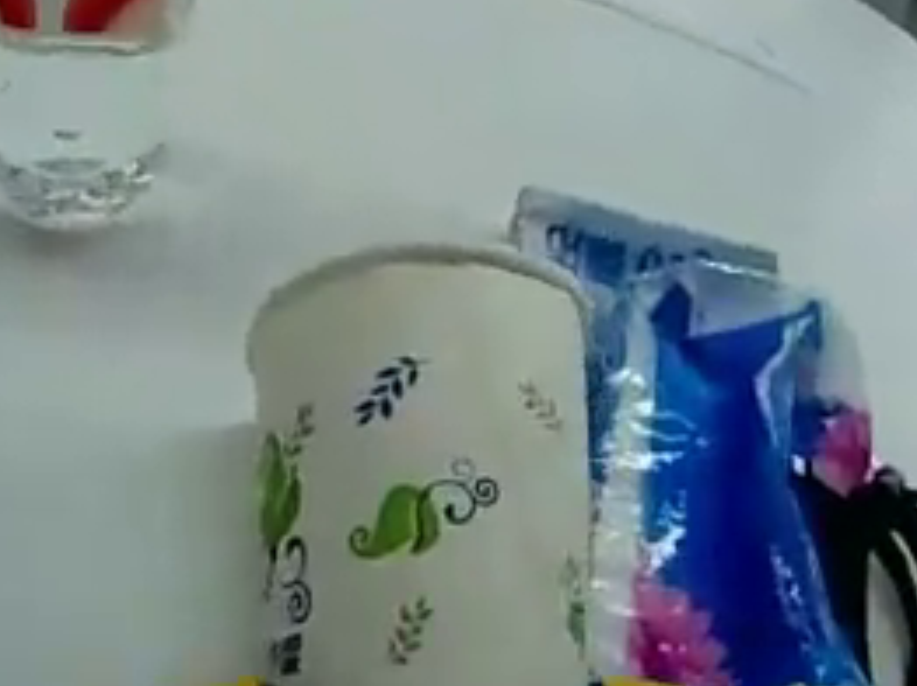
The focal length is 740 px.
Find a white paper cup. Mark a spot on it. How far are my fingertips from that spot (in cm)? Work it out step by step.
Where the fingertips would meet: pixel (416, 649), depth ≈ 12.4 cm
White paper cup: pixel (425, 498), depth ≈ 10.4 cm
Ahead = object depth - fingertip depth = 10.4 - 12.4 = -2.0 cm
Right of the fingertips ≈ 0.2 cm
Down from the fingertips ≈ -3.1 cm
Distance = √(ahead² + right² + down²) = √((-2.0)² + 0.2² + (-3.1)²) = 3.7 cm
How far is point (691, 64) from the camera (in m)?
0.426
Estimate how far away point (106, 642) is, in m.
0.132
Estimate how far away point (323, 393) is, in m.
0.113
